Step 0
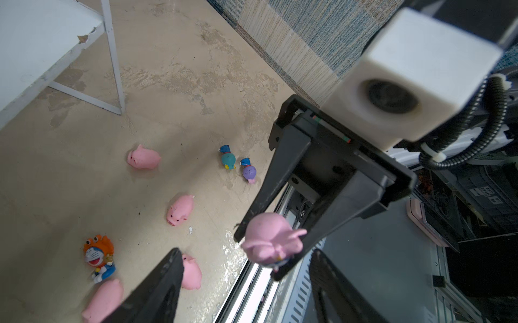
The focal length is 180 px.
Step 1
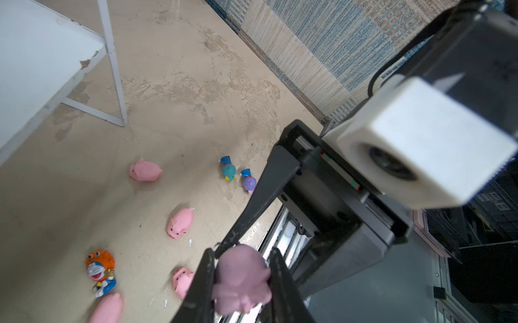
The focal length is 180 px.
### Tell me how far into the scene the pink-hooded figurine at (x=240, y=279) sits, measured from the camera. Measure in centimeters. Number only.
8.1

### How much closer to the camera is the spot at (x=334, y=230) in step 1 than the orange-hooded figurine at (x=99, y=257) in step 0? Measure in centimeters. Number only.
9.5

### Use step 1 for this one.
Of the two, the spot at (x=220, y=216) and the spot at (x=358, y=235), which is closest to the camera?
spot at (x=358, y=235)

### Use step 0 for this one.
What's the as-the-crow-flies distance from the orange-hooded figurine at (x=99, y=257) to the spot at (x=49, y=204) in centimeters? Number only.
10.0

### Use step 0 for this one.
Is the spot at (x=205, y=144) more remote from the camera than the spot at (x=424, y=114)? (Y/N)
Y.

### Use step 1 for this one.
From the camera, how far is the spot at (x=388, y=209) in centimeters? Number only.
11.7

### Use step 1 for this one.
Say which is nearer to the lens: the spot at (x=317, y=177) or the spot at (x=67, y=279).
spot at (x=317, y=177)

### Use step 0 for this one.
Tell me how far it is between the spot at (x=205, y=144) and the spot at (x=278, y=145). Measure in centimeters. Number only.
27.9

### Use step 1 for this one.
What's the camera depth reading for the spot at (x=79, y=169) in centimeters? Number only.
28.3

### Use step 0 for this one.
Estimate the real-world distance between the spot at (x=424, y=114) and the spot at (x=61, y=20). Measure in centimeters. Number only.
29.4

